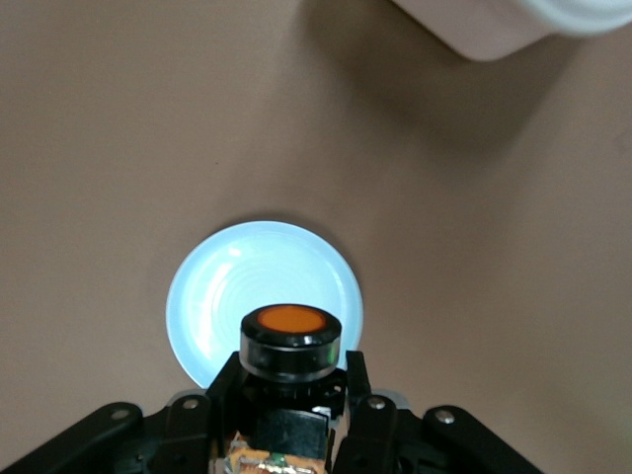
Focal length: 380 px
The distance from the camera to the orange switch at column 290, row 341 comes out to 12cm.
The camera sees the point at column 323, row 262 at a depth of 38cm.
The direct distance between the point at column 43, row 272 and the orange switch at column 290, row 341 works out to 34cm.
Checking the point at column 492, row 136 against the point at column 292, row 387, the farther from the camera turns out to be the point at column 492, row 136.
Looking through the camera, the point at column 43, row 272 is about 36cm away.
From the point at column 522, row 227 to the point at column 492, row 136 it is 10cm.
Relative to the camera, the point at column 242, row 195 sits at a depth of 37cm.
